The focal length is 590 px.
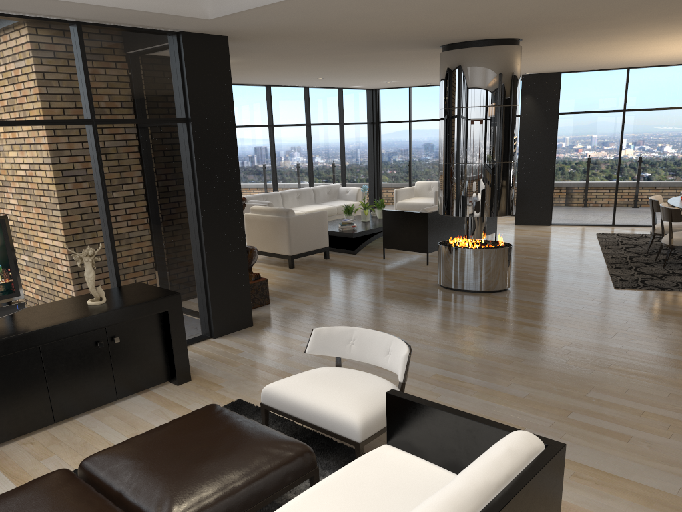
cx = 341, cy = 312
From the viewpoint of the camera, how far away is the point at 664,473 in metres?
3.26

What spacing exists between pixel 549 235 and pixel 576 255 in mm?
1723

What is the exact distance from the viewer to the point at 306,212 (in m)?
10.7

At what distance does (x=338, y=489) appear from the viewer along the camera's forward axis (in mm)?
2356

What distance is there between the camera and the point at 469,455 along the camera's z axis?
2.43 m

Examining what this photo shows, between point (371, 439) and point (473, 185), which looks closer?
point (371, 439)

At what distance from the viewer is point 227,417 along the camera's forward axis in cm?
309

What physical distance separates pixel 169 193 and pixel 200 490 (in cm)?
340

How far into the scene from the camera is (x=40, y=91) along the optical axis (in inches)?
169

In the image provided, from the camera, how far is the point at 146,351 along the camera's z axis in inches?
178

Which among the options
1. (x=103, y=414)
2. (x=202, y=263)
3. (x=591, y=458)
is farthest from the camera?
(x=202, y=263)

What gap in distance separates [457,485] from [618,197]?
10437 millimetres

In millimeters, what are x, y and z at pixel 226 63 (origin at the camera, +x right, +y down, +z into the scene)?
(-1030, -2241, 5302)

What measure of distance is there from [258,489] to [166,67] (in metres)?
3.88

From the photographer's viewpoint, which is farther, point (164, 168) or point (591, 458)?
point (164, 168)

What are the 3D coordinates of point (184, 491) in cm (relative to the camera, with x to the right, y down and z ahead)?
(-65, 75, 246)

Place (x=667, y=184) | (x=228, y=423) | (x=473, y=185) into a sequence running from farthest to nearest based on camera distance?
(x=667, y=184)
(x=473, y=185)
(x=228, y=423)

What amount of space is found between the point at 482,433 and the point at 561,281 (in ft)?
17.8

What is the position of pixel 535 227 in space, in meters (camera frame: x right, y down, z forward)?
(3.69, -1.62, 11.19)

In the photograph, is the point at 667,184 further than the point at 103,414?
Yes

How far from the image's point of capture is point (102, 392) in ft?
14.1

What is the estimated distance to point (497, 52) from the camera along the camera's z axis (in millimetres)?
6128

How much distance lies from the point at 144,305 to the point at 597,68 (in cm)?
913
